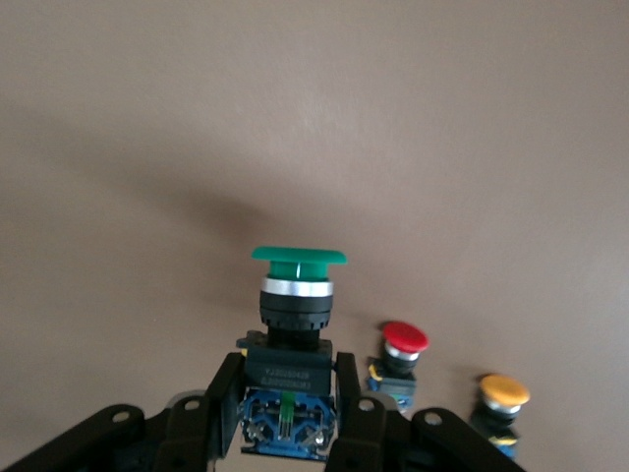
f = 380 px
Width of the red-capped button at (407, 338) please. Use centimetres.

Around 3.7 cm

How far is the green cap at (291, 263) away from the red-capped button at (407, 338)? Use centimetres.

Around 20.1 cm

Give me the range from the camera to the green cap at (291, 263). Use centimetres.

Around 15.1 cm

